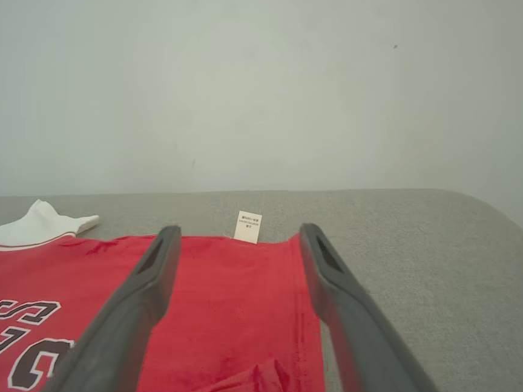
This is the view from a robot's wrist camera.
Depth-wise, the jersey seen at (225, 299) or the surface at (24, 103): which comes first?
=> The jersey seen at (225, 299)
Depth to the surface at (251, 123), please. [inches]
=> 22.8in
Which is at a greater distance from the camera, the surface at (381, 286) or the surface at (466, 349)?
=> The surface at (381, 286)
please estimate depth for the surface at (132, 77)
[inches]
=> 21.7in
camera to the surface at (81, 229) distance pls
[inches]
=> 13.8in
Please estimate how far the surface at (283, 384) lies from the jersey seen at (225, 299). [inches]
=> 3.5in
